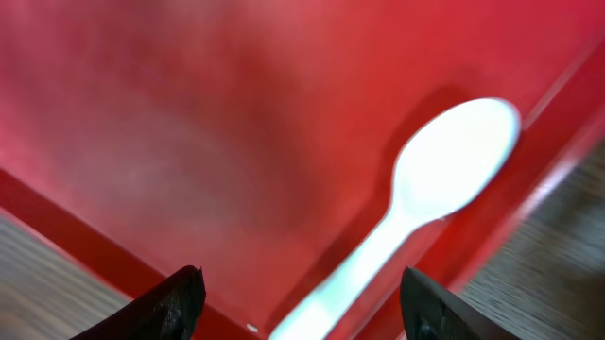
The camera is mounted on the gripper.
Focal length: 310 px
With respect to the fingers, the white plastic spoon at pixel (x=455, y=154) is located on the right.
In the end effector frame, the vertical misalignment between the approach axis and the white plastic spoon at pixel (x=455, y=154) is 28mm up.
